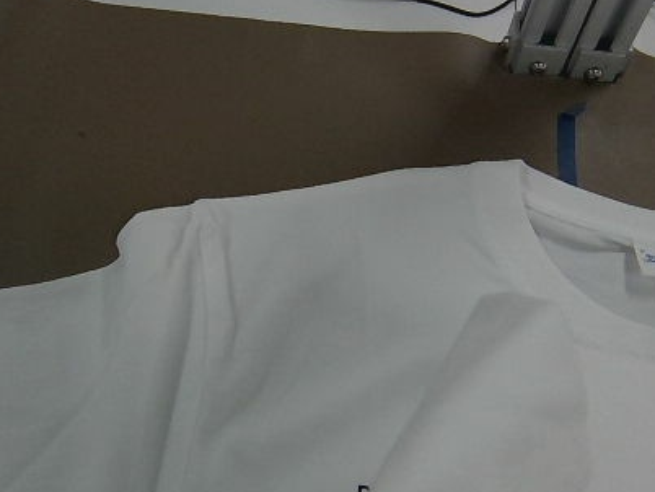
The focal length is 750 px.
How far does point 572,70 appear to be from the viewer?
468mm

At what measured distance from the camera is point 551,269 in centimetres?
39.9

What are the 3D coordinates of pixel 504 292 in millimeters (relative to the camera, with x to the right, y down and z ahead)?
(88, 23, 388)

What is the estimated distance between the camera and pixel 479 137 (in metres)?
0.448

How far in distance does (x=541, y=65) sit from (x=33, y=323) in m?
0.327

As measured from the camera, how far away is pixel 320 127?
44.7 centimetres

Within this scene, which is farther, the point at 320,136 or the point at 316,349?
the point at 320,136

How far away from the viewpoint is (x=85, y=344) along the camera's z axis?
353mm

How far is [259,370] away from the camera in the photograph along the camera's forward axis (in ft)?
1.159

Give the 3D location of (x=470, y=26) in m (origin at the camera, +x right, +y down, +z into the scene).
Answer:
(0.124, -0.192, 0.672)

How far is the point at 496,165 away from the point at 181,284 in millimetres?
189

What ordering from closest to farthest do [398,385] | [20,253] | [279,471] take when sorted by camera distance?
[279,471] → [398,385] → [20,253]

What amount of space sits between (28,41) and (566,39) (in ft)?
1.086

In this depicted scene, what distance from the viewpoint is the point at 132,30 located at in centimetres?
48.4

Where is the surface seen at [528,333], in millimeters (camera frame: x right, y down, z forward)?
(64, 28, 246)

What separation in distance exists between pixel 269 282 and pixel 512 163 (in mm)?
156

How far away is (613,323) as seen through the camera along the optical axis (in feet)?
1.258

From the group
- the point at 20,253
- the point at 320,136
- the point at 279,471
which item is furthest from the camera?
the point at 320,136

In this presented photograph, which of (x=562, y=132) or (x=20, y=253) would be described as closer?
(x=20, y=253)

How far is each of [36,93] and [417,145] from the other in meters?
0.232

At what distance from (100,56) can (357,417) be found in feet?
0.928

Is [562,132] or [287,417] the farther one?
[562,132]

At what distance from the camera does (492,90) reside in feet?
1.541
